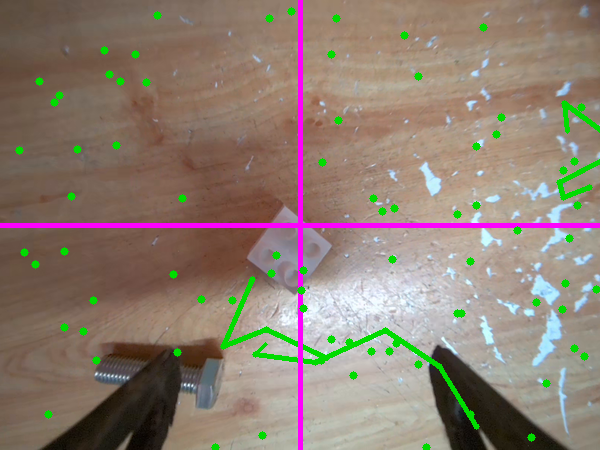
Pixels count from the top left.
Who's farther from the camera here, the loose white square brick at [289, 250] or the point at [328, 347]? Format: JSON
{"answer": "point at [328, 347]"}
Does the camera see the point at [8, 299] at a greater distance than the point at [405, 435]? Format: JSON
{"answer": false}
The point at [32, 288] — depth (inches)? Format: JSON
{"answer_in": 5.5}
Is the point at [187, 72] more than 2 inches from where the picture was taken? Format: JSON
{"answer": true}
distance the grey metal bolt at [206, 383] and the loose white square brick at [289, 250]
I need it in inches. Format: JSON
{"answer_in": 3.1}
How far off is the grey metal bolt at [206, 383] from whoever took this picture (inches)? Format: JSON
{"answer_in": 5.3}
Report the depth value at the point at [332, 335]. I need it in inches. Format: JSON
{"answer_in": 6.3}
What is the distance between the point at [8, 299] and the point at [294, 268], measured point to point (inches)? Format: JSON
{"answer_in": 6.1}
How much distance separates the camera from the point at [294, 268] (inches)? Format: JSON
{"answer_in": 5.1}
